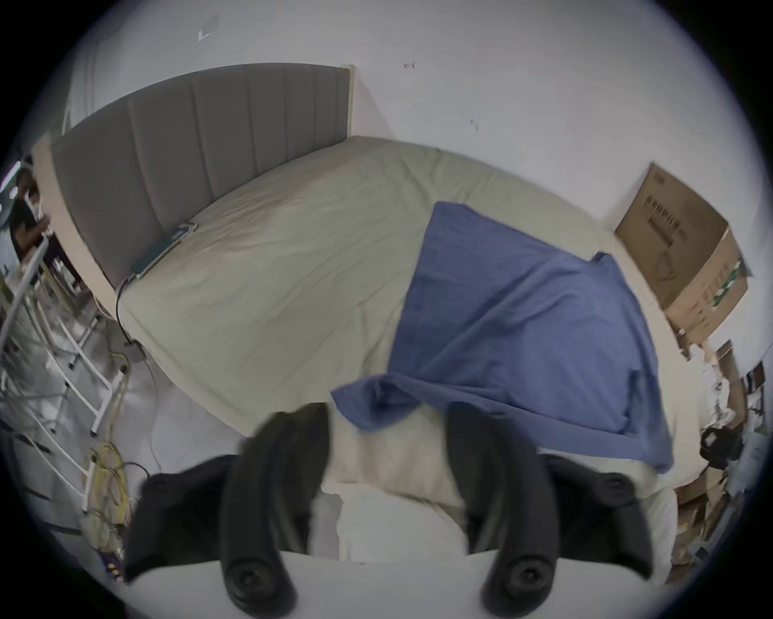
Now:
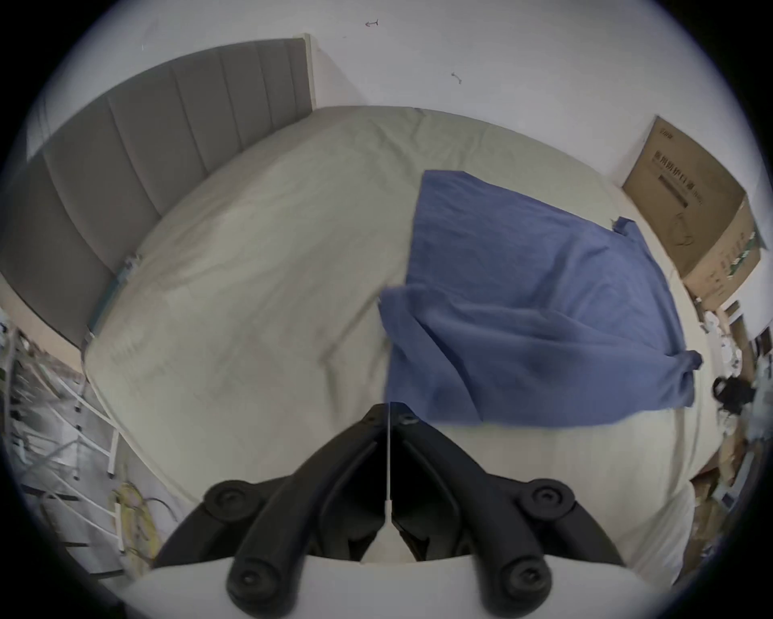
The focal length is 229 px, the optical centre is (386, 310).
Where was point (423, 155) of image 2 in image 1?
[437, 189]
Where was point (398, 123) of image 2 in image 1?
[420, 160]
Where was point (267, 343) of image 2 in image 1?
[319, 291]
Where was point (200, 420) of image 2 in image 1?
[252, 336]
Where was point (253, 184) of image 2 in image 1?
[303, 190]
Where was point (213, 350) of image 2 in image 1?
[272, 292]
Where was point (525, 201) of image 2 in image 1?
[513, 231]
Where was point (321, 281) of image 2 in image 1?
[360, 260]
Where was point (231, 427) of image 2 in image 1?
[281, 341]
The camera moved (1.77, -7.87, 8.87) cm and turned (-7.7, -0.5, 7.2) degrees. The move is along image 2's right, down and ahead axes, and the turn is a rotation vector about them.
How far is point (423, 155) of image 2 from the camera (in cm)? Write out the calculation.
In image 1: (437, 189)
Lens distortion: too large to triangulate
Estimated depth ≈ 38.3 cm
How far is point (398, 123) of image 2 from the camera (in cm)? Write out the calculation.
In image 1: (420, 160)
Lens distortion: too large to triangulate
Estimated depth ≈ 51.5 cm
